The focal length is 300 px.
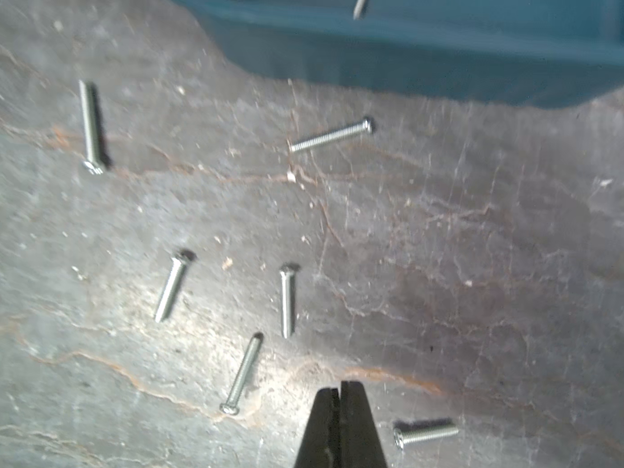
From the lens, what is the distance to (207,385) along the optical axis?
16.5 cm

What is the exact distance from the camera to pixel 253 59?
0.14 meters

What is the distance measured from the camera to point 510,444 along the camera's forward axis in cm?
15.7

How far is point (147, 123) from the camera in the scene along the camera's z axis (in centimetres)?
17.1

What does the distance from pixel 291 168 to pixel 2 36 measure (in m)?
0.17

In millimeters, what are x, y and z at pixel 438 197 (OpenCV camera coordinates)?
(70, -19, 163)

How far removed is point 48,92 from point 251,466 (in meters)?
0.21

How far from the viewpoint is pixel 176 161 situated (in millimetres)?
170

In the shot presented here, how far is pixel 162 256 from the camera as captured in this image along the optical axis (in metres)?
0.17

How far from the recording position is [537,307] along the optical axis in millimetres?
158

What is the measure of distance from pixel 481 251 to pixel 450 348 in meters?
0.05

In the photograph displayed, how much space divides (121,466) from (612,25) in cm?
34.7

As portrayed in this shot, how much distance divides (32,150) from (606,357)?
330 mm

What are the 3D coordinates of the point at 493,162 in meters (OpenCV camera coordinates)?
(0.102, -0.038, 0.162)

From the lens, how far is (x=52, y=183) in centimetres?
17.2

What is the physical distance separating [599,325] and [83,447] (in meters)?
0.29

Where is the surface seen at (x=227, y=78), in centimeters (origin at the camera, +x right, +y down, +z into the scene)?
(-4.5, -7.9, 17.1)

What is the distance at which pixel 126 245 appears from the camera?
0.17m
